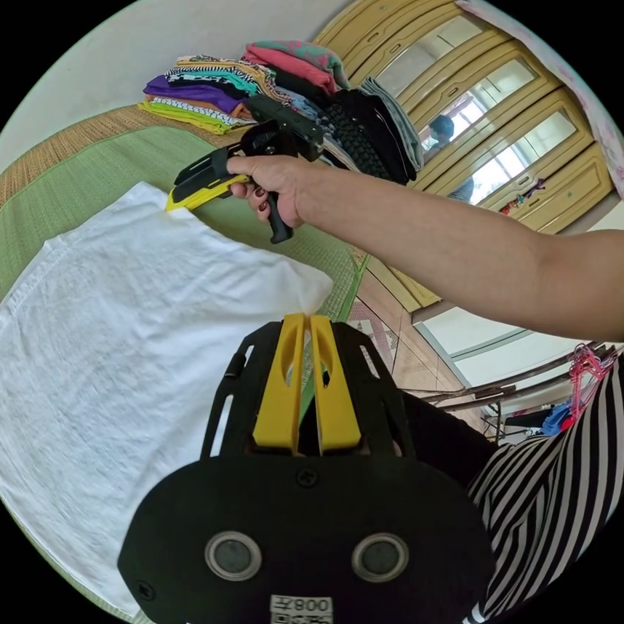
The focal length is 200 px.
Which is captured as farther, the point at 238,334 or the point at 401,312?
the point at 401,312

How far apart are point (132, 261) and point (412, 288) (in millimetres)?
1739

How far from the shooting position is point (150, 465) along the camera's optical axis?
0.139 m

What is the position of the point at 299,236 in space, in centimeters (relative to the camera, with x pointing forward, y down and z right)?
(42.0, -16.1, -2.6)

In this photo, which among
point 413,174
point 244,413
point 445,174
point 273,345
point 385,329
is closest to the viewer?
point 244,413

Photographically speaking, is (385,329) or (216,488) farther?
(385,329)

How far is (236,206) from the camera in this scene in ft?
1.220

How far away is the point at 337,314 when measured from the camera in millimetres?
377

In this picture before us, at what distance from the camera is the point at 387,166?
0.646 metres

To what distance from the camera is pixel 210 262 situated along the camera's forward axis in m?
0.280

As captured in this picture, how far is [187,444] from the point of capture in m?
0.173

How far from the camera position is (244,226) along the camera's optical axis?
0.359m

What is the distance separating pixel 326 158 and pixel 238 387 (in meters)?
0.938

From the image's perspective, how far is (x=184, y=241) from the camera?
27.7 cm

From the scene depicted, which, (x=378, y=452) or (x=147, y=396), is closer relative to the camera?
(x=378, y=452)

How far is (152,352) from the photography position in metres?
0.196

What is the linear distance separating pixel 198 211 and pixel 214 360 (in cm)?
27.8

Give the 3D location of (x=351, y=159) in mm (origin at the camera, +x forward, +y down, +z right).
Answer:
(677, -603, 159)

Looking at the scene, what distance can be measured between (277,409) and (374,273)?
1.740 metres

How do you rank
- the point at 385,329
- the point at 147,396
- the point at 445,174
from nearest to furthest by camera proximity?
the point at 147,396 < the point at 445,174 < the point at 385,329

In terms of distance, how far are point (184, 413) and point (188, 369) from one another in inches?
2.03

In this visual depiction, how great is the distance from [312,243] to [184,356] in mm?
336

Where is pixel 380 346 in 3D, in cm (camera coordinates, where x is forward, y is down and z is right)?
(140.8, 24.4, 49.5)
